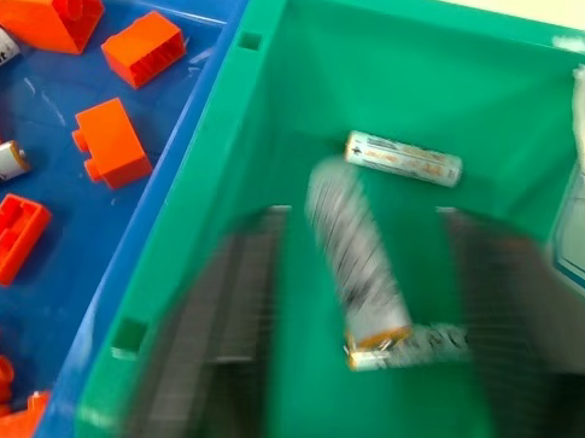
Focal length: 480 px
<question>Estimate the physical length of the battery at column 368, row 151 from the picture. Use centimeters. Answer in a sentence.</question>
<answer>The length of the battery at column 368, row 151 is about 4.7 cm.</answer>
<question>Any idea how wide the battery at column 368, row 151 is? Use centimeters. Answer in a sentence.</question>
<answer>In reality, the battery at column 368, row 151 is 1.2 cm wide.</answer>
